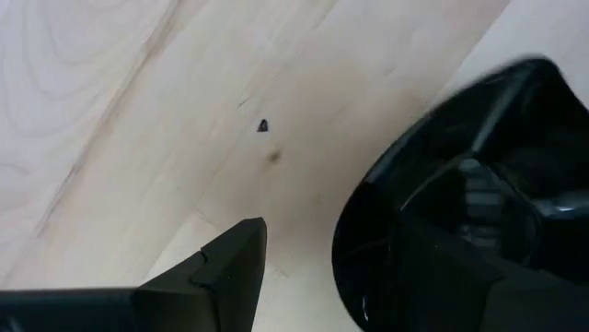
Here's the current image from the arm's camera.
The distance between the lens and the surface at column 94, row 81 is 4.3 inches.
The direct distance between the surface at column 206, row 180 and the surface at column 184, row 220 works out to 0.7 inches.
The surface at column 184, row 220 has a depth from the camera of 4.6 inches.
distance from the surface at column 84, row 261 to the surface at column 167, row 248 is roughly 1.5 inches
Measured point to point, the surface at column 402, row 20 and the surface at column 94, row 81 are 4.5 inches apart.
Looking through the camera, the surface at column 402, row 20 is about 4.0 inches away.
